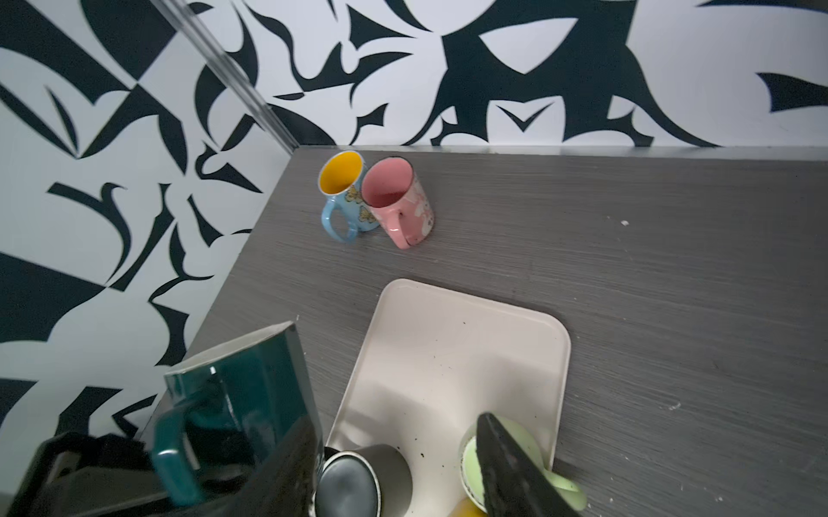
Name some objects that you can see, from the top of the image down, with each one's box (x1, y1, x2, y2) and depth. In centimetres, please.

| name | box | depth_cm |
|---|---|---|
| blue mug | [318, 151, 379, 243] | 51.5 |
| pink mug | [362, 157, 434, 249] | 46.6 |
| white tray | [328, 279, 571, 517] | 41.1 |
| dark gray mug | [314, 444, 413, 517] | 29.2 |

